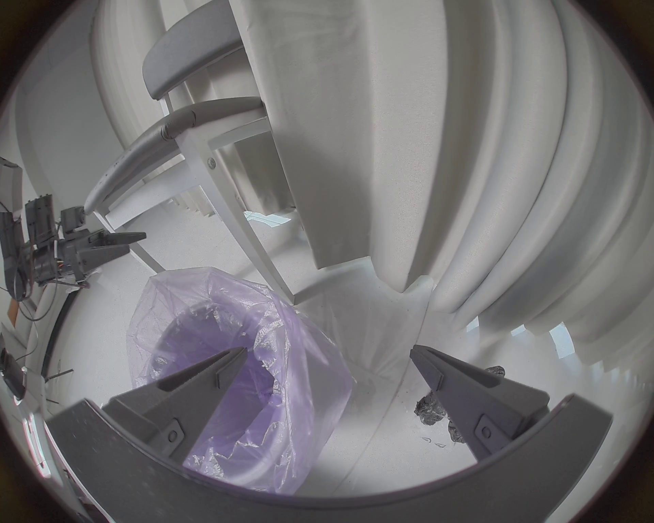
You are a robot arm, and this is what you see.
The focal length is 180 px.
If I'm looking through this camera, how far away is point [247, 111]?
Roughly 242 millimeters from the viewpoint.
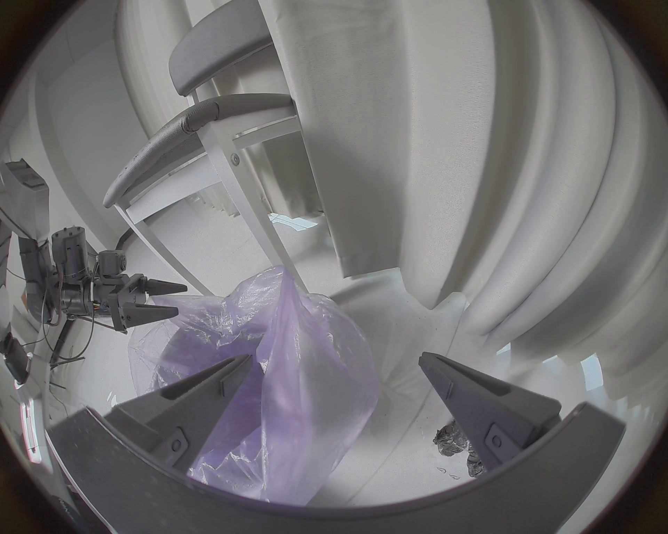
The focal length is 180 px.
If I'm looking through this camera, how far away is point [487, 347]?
Roughly 268 millimeters from the viewpoint.
